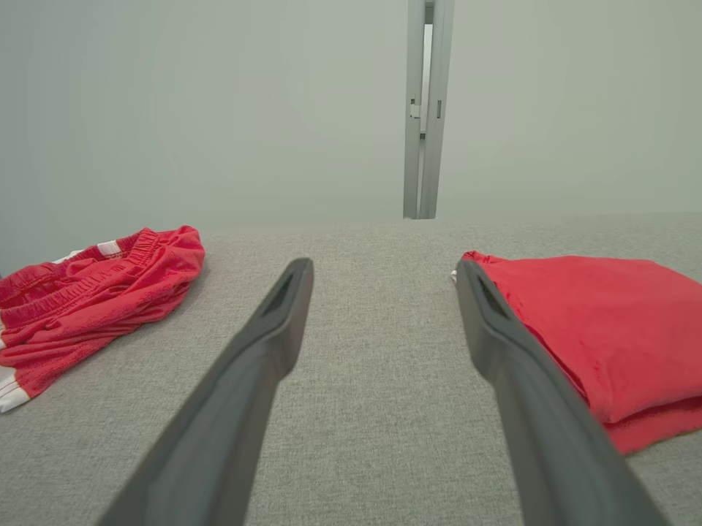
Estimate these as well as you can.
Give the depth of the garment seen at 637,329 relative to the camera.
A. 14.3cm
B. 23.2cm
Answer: B
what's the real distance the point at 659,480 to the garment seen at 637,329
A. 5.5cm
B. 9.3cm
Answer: B
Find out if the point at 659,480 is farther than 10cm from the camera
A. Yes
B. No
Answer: A
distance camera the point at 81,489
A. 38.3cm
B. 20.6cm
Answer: B
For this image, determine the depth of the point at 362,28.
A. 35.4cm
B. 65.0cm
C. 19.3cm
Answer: B
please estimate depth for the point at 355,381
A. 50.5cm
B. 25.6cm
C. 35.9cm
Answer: B
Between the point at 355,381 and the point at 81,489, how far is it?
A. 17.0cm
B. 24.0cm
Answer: A
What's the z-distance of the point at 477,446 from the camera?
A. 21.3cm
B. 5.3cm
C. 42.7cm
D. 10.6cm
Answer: A
